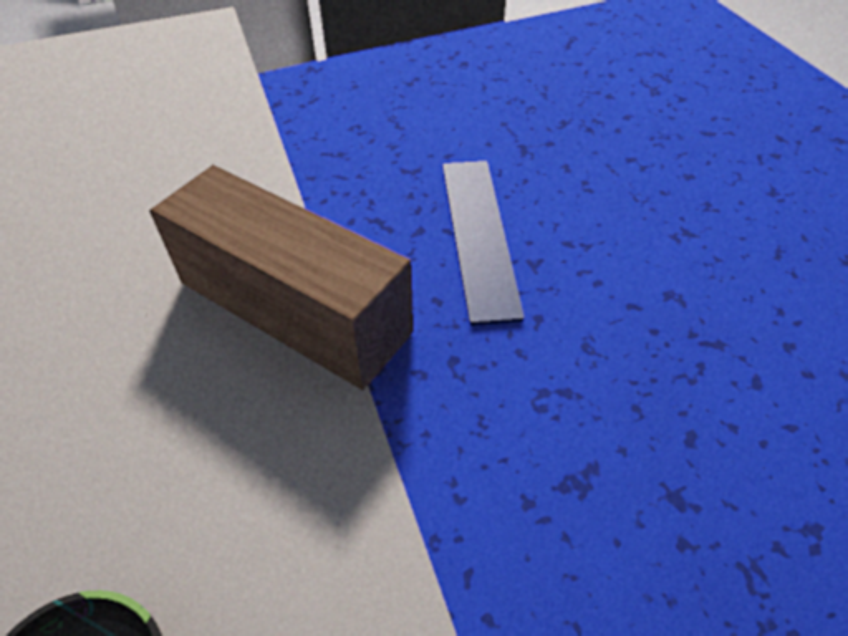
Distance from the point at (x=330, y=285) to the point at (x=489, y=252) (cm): 12.1cm
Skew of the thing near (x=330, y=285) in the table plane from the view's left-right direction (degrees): 34 degrees
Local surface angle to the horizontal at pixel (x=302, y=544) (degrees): 0 degrees
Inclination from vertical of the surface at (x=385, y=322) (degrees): 0 degrees
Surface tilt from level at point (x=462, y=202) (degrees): 0 degrees
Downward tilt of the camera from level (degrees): 51 degrees
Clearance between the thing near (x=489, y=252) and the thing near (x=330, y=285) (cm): 3.1cm
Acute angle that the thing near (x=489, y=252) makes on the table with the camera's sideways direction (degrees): 85 degrees
